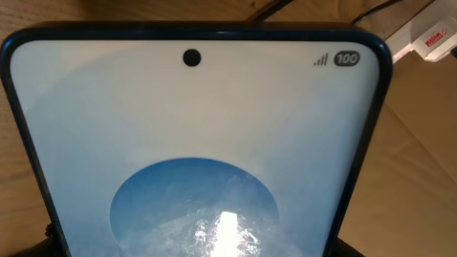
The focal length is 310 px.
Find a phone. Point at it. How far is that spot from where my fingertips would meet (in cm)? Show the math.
Where the fingertips would meet: at (195, 253), depth ≈ 9.5 cm
Phone: at (197, 123), depth ≈ 6.5 cm
Forward = object depth - fingertip depth = 6.5 - 9.5 = -3.0 cm
Right of the fingertips ≈ 0.1 cm
Down from the fingertips ≈ -3.8 cm
Distance = √(forward² + right² + down²) = √((-3.0)² + 0.1² + (-3.8)²) = 4.8 cm
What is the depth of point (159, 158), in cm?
7.0
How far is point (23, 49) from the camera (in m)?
0.059
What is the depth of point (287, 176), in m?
0.071
